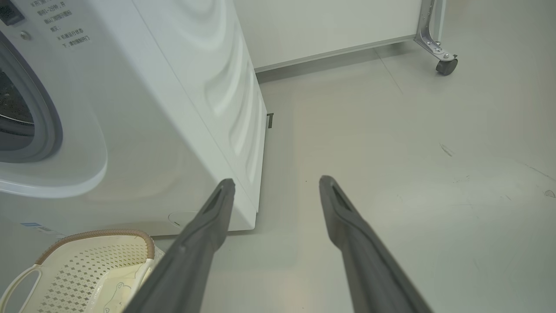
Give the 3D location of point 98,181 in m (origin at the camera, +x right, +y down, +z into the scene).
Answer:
(-0.285, 0.040, 0.335)

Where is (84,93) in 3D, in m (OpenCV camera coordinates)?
(-0.196, -0.064, 0.210)

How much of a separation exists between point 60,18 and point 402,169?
0.598 metres

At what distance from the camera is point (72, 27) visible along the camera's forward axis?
0.538 feet

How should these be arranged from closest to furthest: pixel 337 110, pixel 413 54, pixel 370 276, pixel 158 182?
1. pixel 370 276
2. pixel 158 182
3. pixel 337 110
4. pixel 413 54

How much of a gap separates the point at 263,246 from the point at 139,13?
427 millimetres

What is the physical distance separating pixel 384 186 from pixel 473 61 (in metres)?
0.606

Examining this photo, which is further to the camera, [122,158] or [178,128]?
[122,158]

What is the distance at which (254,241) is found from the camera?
46.6 centimetres

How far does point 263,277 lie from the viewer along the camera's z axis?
1.359 feet

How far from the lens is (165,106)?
227 mm

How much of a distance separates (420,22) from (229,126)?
79.9 centimetres

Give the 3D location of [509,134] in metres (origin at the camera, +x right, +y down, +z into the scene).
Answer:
(0.559, -0.055, 0.497)

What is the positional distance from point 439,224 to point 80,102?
0.601 metres

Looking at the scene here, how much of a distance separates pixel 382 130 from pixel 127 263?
0.712 metres

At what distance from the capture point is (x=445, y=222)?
411 millimetres

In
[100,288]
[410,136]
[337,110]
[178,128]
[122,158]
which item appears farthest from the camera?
[337,110]

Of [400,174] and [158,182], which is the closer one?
[158,182]

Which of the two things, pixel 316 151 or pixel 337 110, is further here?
pixel 337 110

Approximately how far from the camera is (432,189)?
1.505ft

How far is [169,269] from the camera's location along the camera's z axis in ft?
0.198

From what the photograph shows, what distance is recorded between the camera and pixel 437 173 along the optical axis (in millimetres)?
479

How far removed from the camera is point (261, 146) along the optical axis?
0.587 metres
